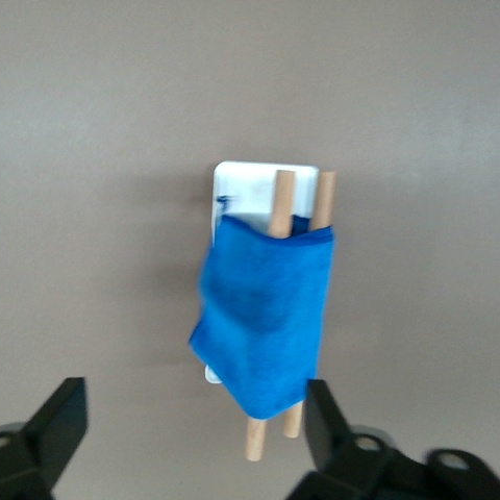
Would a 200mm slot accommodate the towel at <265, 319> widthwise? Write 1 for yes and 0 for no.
1
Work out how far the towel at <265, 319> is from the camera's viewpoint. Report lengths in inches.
It's roughly 12.0in from the lens.
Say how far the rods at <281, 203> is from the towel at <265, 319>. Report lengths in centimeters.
Looks like 8.8cm.
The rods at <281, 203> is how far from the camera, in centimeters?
Somewhere near 30.1cm.
